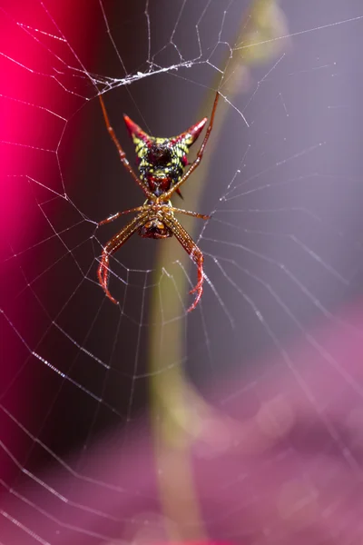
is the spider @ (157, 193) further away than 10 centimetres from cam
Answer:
no
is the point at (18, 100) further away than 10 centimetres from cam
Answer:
no
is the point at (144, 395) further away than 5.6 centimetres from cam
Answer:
yes
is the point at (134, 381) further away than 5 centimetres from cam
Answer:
yes
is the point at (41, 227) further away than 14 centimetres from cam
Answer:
no
